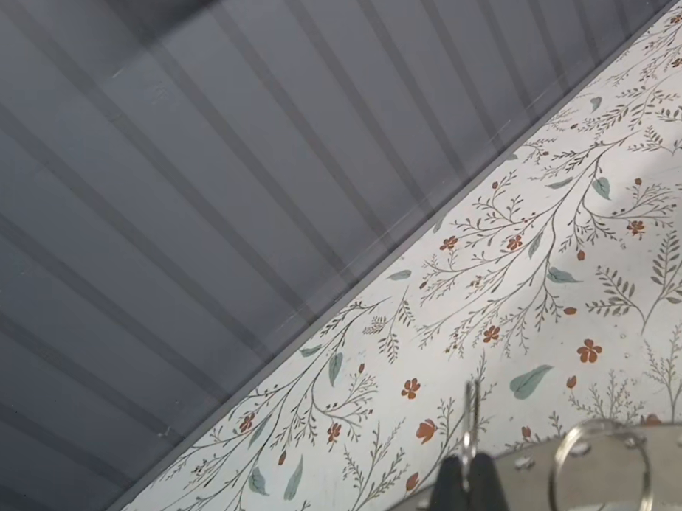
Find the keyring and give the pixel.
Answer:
(641, 489)

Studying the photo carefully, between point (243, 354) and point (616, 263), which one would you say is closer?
point (616, 263)

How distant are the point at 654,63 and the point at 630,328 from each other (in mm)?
318

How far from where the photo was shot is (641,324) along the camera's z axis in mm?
298

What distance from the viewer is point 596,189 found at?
40.0cm

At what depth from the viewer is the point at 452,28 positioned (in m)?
0.491

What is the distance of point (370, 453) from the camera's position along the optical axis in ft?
1.267

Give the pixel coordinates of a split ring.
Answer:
(598,486)

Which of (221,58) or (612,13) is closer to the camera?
(221,58)

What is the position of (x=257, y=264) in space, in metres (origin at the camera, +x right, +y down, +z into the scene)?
(-0.075, 0.006, 0.536)

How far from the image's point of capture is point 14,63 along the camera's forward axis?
1.387 feet

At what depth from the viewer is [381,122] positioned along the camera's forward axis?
512mm

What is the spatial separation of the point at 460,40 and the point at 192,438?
46.1cm

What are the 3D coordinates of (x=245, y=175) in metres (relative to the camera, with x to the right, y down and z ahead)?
(-0.083, -0.072, 0.498)

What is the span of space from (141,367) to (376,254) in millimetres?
243

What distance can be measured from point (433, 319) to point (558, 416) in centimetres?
14.7

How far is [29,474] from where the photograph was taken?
0.555 metres

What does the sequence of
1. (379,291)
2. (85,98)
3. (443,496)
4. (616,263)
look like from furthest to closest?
(379,291), (85,98), (616,263), (443,496)

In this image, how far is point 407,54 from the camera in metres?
0.490
